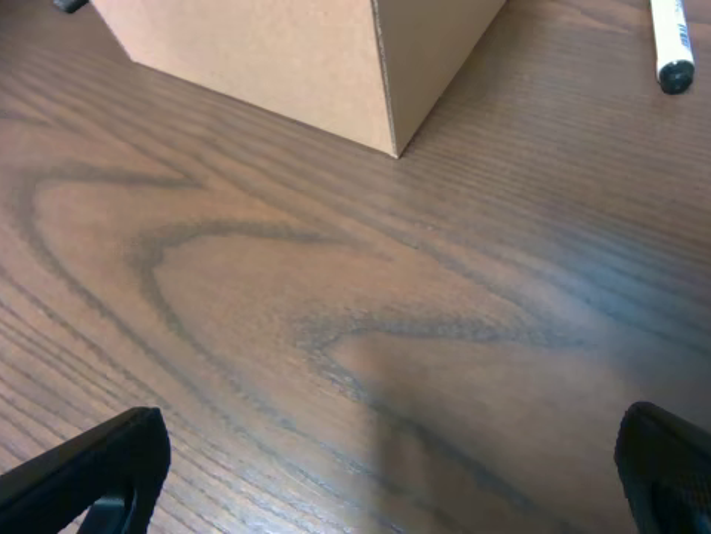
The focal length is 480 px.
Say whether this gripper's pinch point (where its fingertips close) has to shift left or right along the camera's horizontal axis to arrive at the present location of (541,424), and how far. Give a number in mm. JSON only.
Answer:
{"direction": "right", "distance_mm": 61}

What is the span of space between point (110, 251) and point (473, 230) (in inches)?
6.84

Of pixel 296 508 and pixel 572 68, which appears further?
pixel 572 68

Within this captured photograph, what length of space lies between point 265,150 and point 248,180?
2.0 centimetres

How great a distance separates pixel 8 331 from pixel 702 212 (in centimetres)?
31.4

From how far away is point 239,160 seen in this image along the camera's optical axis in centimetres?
25.4

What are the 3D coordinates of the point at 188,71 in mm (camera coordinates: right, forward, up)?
(-95, 279, 111)

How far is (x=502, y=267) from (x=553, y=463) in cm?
7.8

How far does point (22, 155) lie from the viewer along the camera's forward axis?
0.933 ft

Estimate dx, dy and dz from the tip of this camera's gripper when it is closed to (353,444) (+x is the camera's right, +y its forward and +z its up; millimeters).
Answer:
(-7, 83, -31)

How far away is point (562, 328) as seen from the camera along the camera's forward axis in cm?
18.4

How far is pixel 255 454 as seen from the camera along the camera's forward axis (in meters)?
0.18

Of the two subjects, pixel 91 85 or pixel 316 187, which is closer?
pixel 316 187

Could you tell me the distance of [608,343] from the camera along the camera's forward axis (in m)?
0.18

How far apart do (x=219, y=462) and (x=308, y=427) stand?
0.116 ft

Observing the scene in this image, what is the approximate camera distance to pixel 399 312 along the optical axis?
0.20m

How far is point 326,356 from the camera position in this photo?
196 millimetres

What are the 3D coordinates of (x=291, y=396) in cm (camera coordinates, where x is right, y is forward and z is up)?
(-2.5, 19.1, -5.1)

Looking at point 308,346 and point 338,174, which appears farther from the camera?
point 338,174

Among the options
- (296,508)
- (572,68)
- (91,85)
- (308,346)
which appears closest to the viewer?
(296,508)

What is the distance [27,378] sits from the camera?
0.705 ft

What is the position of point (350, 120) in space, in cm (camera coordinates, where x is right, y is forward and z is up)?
(-0.2, 23.2, 7.0)

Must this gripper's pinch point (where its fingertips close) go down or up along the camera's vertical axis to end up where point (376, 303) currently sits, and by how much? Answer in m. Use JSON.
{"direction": "up", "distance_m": 0.019}

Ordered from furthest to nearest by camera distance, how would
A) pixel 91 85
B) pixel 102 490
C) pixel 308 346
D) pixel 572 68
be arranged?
pixel 91 85 → pixel 572 68 → pixel 308 346 → pixel 102 490

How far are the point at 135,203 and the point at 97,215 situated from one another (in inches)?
0.80

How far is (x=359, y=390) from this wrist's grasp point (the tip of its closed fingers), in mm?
93

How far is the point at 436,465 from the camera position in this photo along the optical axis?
0.17 meters
